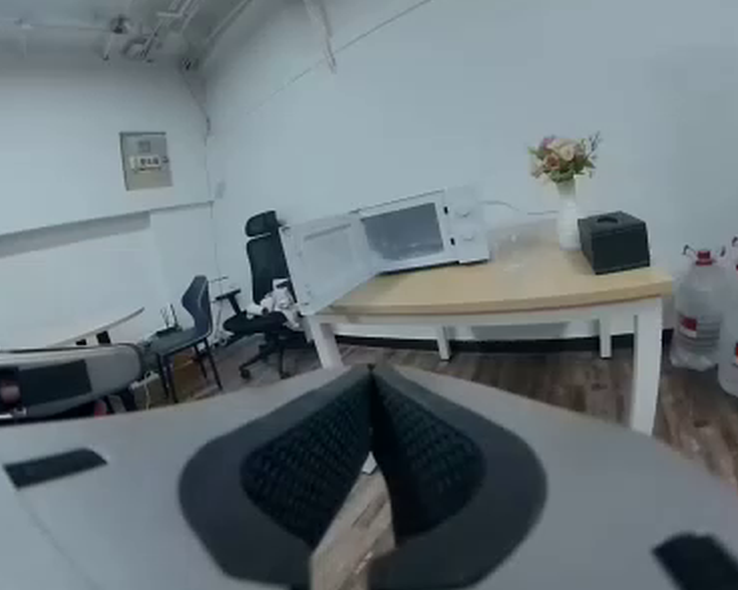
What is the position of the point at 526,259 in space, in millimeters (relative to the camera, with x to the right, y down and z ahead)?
(467, -88, 839)

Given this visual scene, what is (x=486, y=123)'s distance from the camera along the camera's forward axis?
1.350 metres

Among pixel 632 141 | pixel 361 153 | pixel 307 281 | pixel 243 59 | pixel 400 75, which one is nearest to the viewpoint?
pixel 307 281

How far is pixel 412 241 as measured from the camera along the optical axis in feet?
3.435

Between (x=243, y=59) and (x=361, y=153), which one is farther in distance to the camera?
(x=243, y=59)

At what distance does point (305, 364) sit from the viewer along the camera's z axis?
2.301m

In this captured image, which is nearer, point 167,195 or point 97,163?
point 97,163

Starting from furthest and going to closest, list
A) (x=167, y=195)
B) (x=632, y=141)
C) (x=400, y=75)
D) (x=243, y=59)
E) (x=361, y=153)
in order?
(x=167, y=195) → (x=243, y=59) → (x=361, y=153) → (x=400, y=75) → (x=632, y=141)

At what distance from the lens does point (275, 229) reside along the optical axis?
94.13 inches

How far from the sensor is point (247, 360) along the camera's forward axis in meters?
2.611

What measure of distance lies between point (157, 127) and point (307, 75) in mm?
1727

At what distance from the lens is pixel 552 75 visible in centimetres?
108.0

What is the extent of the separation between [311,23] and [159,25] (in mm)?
1554

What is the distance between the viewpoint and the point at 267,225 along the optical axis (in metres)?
2.357

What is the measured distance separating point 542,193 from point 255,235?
2.149 meters

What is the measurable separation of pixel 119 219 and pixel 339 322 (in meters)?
2.518

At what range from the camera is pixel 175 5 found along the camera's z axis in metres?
1.537

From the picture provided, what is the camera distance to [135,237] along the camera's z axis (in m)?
2.309

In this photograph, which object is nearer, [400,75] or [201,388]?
[400,75]

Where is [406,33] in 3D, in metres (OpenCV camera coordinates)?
(0.228, -1.543, 1.364)

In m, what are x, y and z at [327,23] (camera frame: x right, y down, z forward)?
(-0.310, -1.913, 1.592)

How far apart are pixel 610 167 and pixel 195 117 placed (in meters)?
3.643

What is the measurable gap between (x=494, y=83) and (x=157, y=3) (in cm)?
286.8
